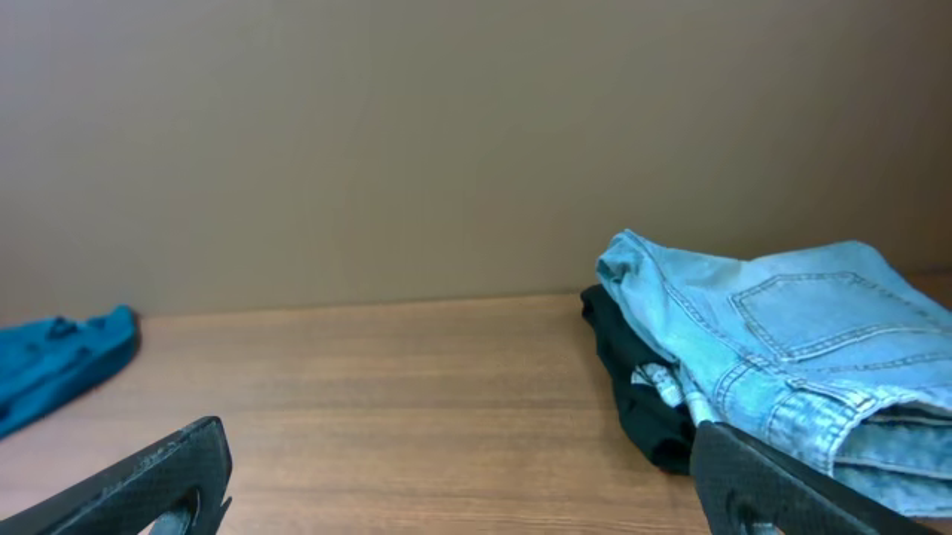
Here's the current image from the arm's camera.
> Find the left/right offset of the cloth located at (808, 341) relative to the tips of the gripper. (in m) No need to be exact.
Roughly 0.27 metres right for the cloth located at (808, 341).
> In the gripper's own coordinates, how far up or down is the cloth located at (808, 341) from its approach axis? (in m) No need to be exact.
The TCP, moving up or down in the gripper's own frame to center on the cloth located at (808, 341), needs to go 0.14 metres down.
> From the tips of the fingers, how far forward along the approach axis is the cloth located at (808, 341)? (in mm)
Still 253 millimetres.
